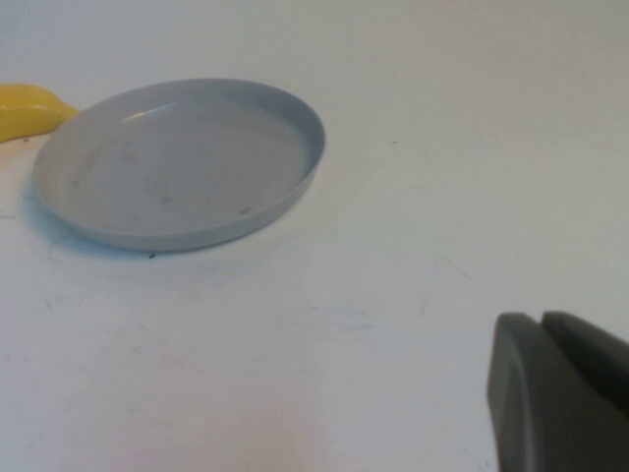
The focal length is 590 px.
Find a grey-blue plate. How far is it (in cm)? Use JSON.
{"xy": [178, 162], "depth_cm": 42.1}
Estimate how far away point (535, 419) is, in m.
0.079
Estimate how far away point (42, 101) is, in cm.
44.6
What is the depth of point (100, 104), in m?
0.445
